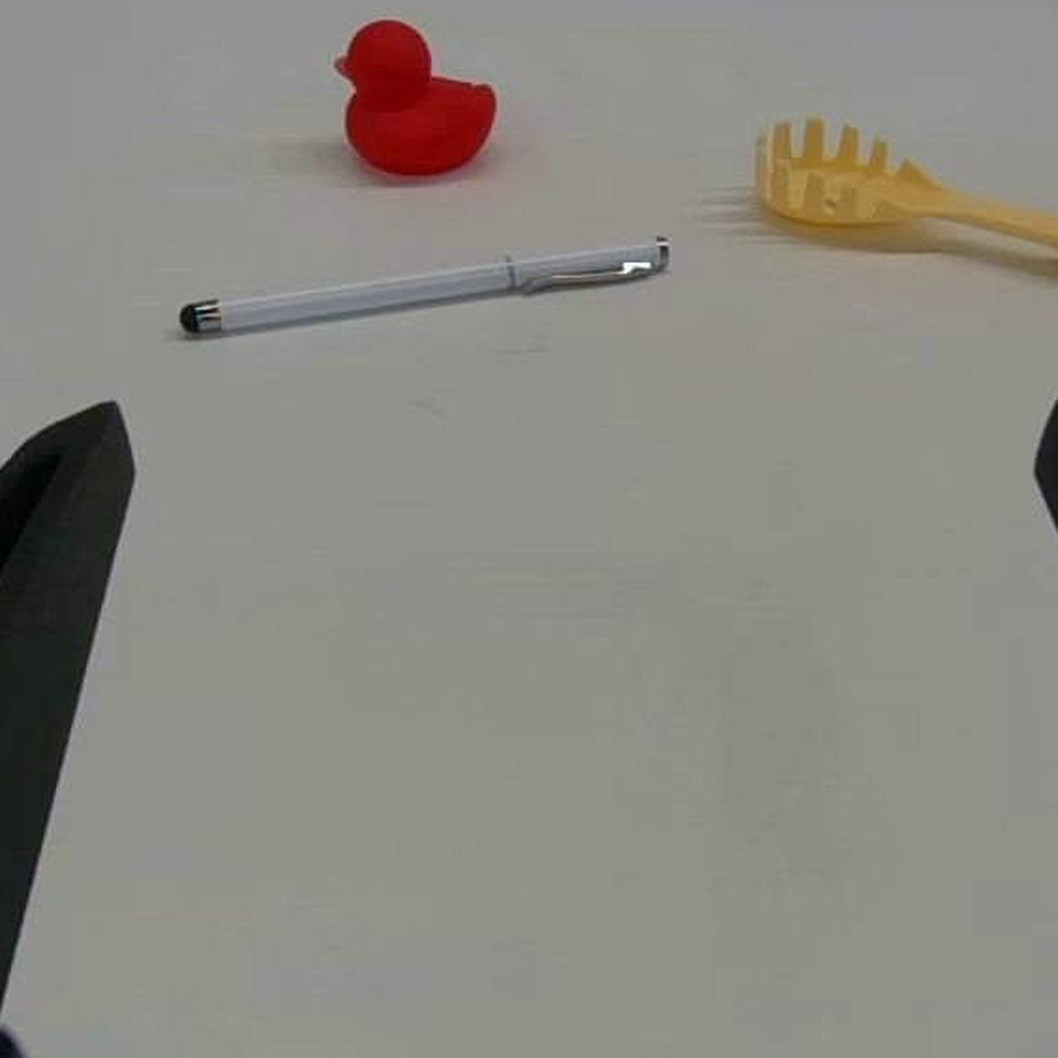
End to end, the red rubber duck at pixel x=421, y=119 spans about 5.1 centimetres.
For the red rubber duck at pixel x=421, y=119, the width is 3.5 centimetres.
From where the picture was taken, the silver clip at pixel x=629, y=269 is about 35.2 centimetres away.
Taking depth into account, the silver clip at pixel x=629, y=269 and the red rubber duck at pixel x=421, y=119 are 9.2 centimetres apart.
